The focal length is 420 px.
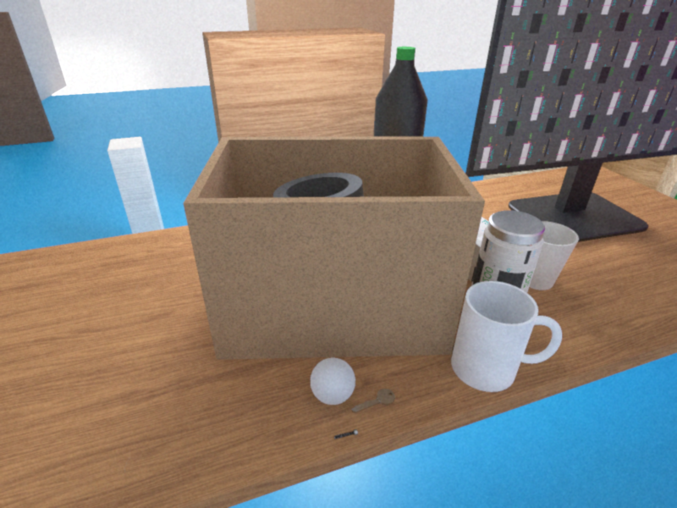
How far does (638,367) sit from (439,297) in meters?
1.214

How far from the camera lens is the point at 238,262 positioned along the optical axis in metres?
0.457

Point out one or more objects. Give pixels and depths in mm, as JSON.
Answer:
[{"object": "cup", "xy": [553, 255], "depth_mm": 618}, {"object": "monitor", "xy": [577, 101], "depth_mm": 711}, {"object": "jar", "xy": [509, 249], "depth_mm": 516}, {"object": "ball", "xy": [332, 381], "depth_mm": 456}]

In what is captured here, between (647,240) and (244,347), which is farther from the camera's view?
(647,240)

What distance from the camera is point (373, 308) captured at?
501 mm

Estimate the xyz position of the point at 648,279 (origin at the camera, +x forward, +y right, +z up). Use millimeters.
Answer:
(689, 503, -42)

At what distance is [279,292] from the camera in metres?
0.482

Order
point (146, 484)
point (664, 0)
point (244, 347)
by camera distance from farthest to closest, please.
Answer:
point (664, 0) > point (244, 347) > point (146, 484)

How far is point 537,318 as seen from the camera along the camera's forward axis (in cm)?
47.4

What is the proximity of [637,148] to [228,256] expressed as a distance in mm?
793

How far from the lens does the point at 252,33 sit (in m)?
1.773

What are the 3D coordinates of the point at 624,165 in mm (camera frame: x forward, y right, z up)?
(1818, 1226, 379)

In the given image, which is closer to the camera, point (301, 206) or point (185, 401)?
point (301, 206)

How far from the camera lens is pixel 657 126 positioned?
787 millimetres

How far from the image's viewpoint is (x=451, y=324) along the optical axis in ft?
1.705

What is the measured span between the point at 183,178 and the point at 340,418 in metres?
2.321

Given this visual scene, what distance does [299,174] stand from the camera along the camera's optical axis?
1.986ft

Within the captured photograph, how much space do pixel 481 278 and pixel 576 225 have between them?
37.6 cm
